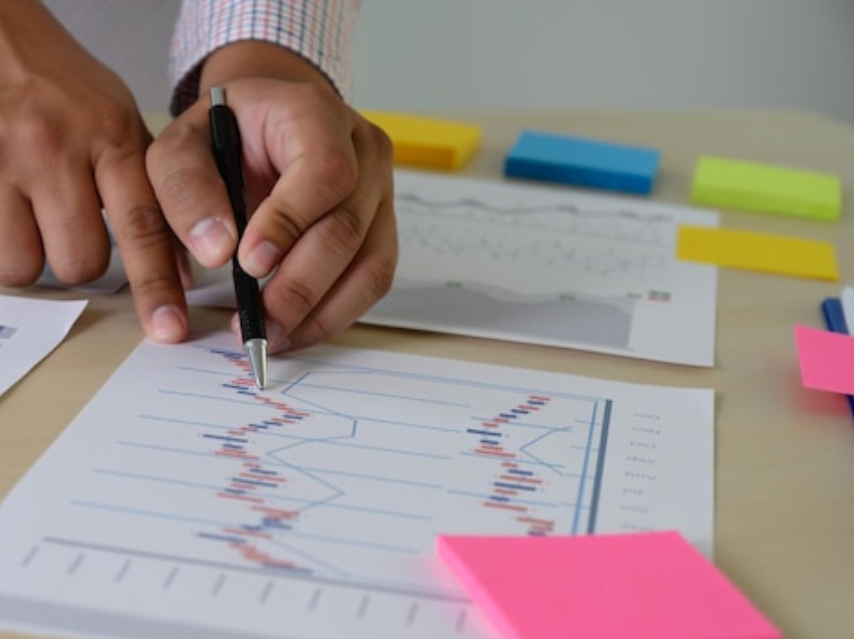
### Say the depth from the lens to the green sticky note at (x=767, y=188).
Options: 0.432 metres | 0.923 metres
0.923 metres

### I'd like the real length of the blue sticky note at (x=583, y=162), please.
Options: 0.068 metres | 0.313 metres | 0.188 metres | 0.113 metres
0.068 metres

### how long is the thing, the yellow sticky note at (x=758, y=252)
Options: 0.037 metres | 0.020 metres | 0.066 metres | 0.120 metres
0.066 metres

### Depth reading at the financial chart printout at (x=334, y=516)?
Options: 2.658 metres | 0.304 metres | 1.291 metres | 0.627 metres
0.627 metres

